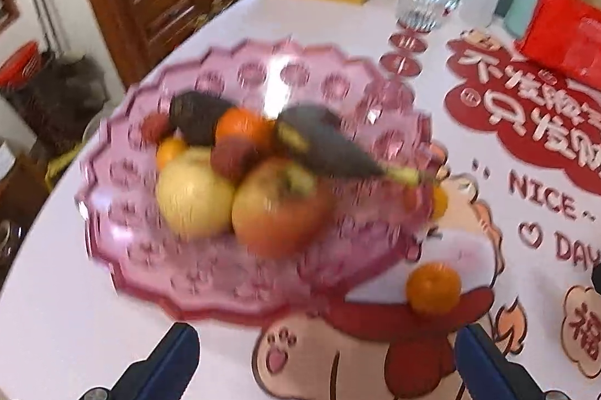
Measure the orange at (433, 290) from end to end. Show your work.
Real size ≈ 3.7 cm
Edge pixels: (433, 262), (433, 315)
Size in the image = 315 - 262 = 53 px
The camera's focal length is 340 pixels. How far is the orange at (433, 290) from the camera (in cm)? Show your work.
Depth = focal length × real size / size in the image = 340 × 3.7 / 53 = 23.7 cm
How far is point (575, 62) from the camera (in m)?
0.396
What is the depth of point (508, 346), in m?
0.234
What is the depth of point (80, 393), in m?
0.200
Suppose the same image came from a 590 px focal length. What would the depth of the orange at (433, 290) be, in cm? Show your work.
Depth = focal length × real size / size in the image = 590 × 3.7 / 53 = 41.2 cm
